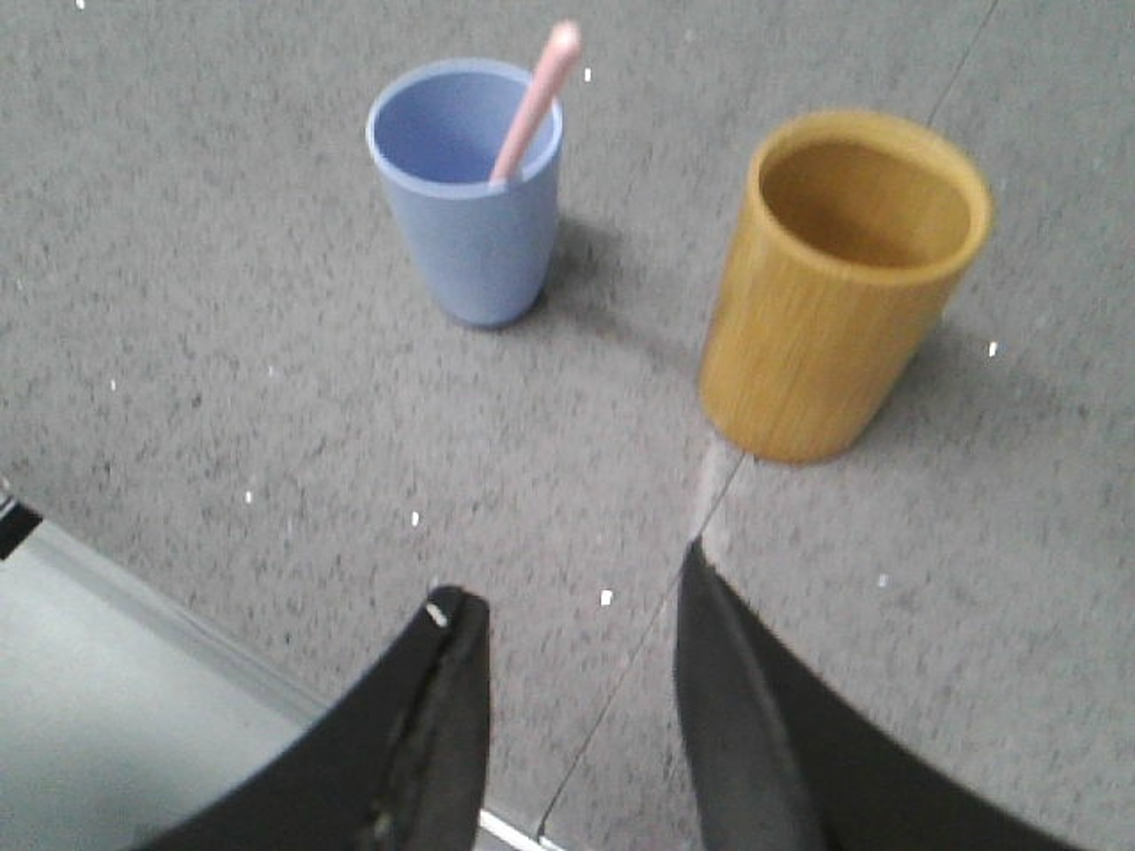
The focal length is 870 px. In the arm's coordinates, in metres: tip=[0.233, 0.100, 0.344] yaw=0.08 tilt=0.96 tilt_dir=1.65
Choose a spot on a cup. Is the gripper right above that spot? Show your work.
Cup: at (465, 197)
Where the gripper would land: below the image
Error right in the image ≈ -0.039 m
Error up in the image ≈ 0.215 m
Image right, in the arm's axes = (cos(yaw), sin(yaw)) = (cos(0.08), sin(0.08)) = (0.997, 0.080)
Image up, in the arm's axes = (-sin(yaw), cos(yaw)) = (-0.080, 0.997)
Move = error right × image right + error up × image up = -0.039 × (0.997, 0.080) + 0.215 × (-0.080, 0.997) = (-0.056, 0.211) m
Goal = tip + move = (0.233, 0.100) + (-0.056, 0.211) = (0.177, 0.311) m
Length of the move = √((-0.056)² + 0.211²) = 0.218 m
Lined up (within 0.02 m)? 0.218 ≥ 0.02, so no
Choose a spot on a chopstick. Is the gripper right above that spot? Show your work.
Chopstick: at (534, 105)
Where the gripper would land: below the image
Error right in the image ≈ -0.009 m
Error up in the image ≈ 0.195 m
Image right, in the arm's axes = (cos(yaw), sin(yaw)) = (cos(0.08), sin(0.08)) = (0.997, 0.080)
Image up, in the arm's axes = (-sin(yaw), cos(yaw)) = (-0.080, 0.997)
Move = error right × image right + error up × image up = -0.009 × (0.997, 0.080) + 0.195 × (-0.080, 0.997) = (-0.025, 0.194) m
Goal = tip + move = (0.233, 0.100) + (-0.025, 0.194) = (0.208, 0.294) m
Length of the move = √((-0.025)² + 0.194²) = 0.196 m
Lined up (within 0.02 m)? 0.196 ≥ 0.02, so no
